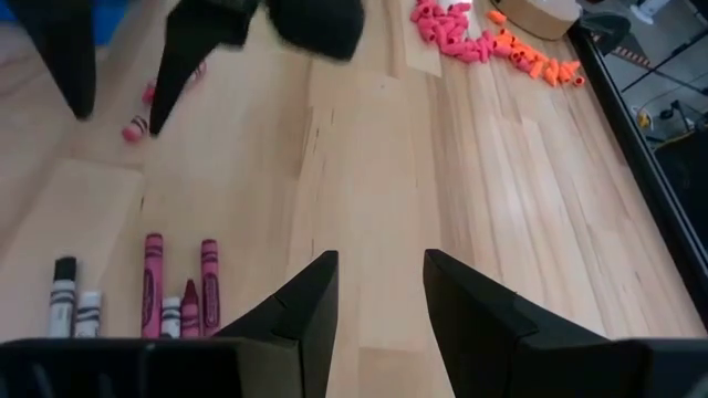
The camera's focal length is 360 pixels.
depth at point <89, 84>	7 inches
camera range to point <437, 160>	12 inches
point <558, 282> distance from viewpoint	11 inches
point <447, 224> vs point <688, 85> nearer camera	Point <447, 224>
